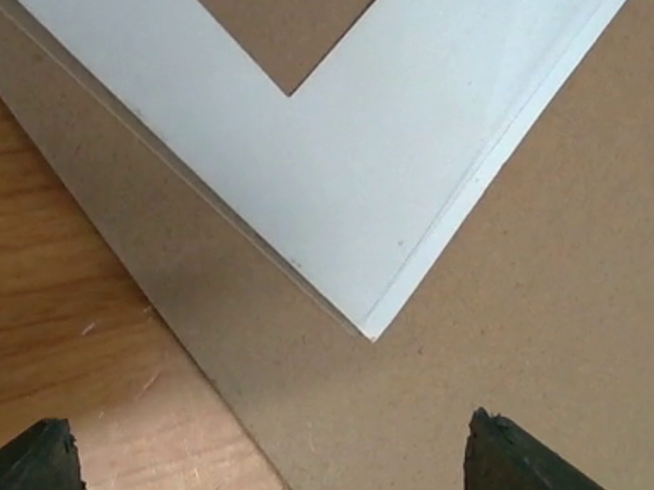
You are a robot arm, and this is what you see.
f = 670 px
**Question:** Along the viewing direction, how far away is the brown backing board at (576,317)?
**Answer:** 18.6 centimetres

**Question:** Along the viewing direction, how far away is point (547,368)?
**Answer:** 18.2 centimetres

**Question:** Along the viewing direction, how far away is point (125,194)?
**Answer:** 12.6 centimetres

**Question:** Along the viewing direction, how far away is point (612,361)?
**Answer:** 19.4 centimetres

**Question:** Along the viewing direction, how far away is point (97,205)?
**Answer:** 12.3 centimetres

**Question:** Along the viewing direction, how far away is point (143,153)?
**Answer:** 12.7 centimetres

